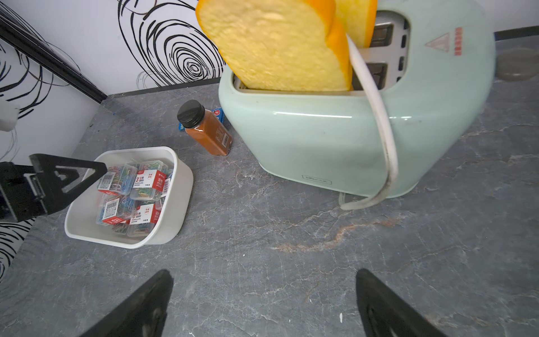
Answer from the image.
**whats the distance gripper tips -> the toaster
Tell me briefly.**
4.5 inches.

**whats the distance gripper tips -> the spongy yellow slice @ (281, 43)
Tell me briefly.**
5.2 inches.

